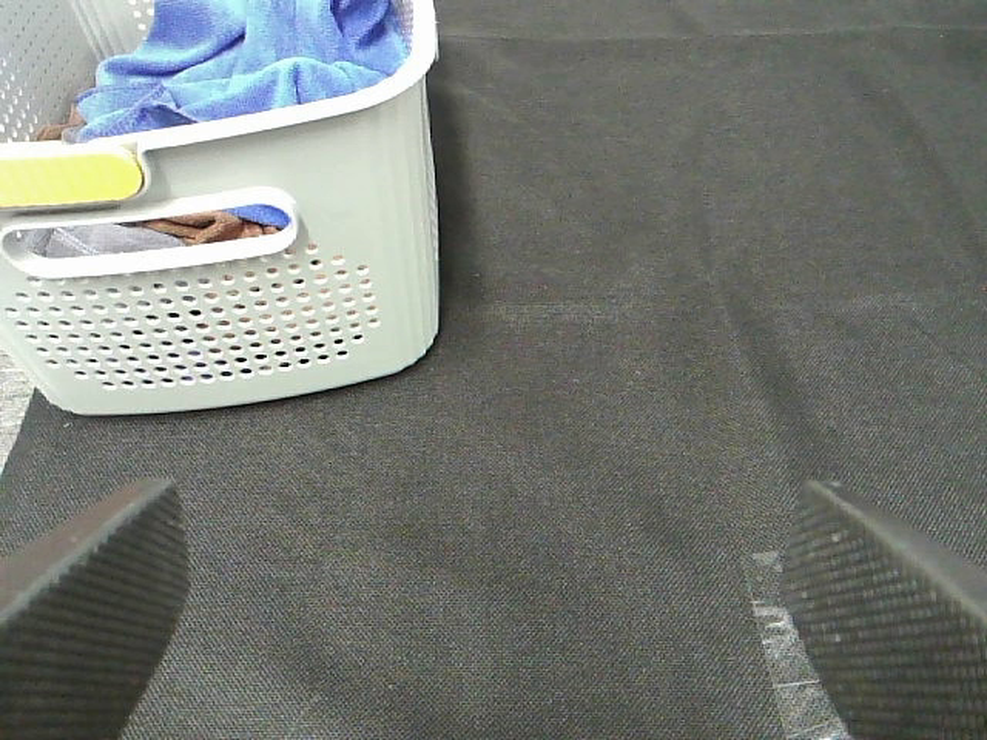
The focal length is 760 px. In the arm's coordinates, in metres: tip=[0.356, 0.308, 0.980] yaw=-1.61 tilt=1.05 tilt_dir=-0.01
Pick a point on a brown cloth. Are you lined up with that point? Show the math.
Brown cloth: at (192, 228)
Where the gripper would land if lowered straight down: below the picture
Error right in the picture ≈ -0.187 m
Error up in the picture ≈ 0.294 m
Picture right, in the arm's axes = (cos(yaw), sin(yaw)) = (cos(-1.61), sin(-1.61)) = (-0.039, -0.999)
Picture up, in the arm's axes = (-sin(yaw), cos(yaw)) = (0.999, -0.039)
Move = error right * picture right + error up * picture up = -0.187 * (-0.039, -0.999) + 0.294 * (0.999, -0.039) = (0.301, 0.175) m
Target = tip + move = (0.356, 0.308) + (0.301, 0.175) = (0.657, 0.483) m
Distance to move = sqrt(0.301^2 + 0.175^2) = 0.348 m
Lined up (within 0.02 m)? 0.348 >= 0.02, so no
